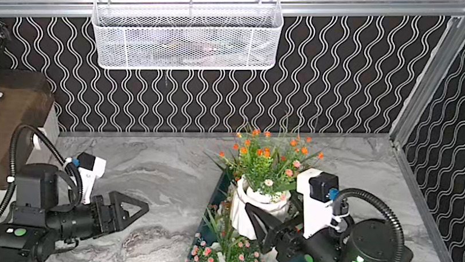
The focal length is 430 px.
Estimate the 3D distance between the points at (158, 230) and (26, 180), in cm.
46.0
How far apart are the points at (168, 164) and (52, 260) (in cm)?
39.4
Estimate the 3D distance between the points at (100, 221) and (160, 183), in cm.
44.2
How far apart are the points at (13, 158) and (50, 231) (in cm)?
12.0
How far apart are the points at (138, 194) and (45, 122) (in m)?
0.295
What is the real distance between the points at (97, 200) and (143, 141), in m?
0.538
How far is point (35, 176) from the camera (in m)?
0.623
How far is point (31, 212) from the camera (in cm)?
63.1
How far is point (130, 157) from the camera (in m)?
1.179
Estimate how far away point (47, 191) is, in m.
0.645
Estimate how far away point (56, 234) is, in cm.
67.6
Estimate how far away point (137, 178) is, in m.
1.128
